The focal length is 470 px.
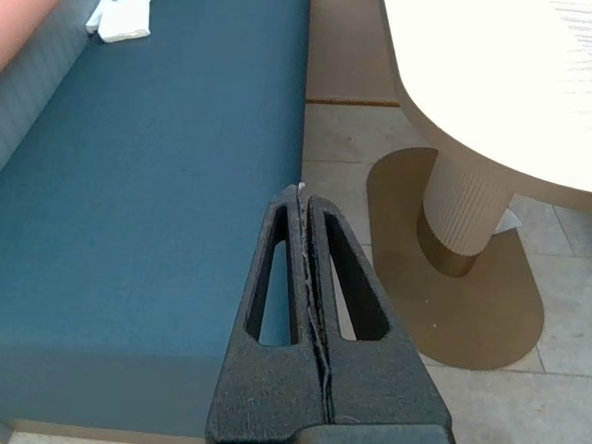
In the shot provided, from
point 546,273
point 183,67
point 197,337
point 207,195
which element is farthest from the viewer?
point 546,273

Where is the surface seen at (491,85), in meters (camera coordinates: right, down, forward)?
(0.176, -0.124, 0.444)

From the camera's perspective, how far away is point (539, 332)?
111.1 cm

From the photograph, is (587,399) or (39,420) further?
(587,399)

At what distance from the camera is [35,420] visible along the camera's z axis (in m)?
0.79

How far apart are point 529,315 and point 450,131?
899 mm

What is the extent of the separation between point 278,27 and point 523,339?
0.91 meters

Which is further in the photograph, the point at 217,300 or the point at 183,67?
the point at 183,67

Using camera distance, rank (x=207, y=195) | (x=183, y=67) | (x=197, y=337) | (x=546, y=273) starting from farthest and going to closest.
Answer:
1. (x=546, y=273)
2. (x=183, y=67)
3. (x=207, y=195)
4. (x=197, y=337)

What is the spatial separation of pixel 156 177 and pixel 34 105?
12.66 inches

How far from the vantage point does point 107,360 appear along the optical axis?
1.841ft

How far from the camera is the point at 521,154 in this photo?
381mm

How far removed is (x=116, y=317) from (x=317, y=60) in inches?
49.32

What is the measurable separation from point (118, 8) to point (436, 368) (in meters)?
1.13

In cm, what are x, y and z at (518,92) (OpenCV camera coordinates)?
(19.7, -11.6, 43.8)

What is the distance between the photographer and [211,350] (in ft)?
1.83

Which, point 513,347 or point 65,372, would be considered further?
point 513,347

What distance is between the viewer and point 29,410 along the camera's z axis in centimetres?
74.2

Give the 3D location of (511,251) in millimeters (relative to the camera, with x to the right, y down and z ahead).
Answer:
(551, 75, 1264)

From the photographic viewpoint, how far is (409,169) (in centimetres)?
145.8

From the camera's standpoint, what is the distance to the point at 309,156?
1496 millimetres

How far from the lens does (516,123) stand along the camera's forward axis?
0.41 metres

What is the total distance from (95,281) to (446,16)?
1.763 feet
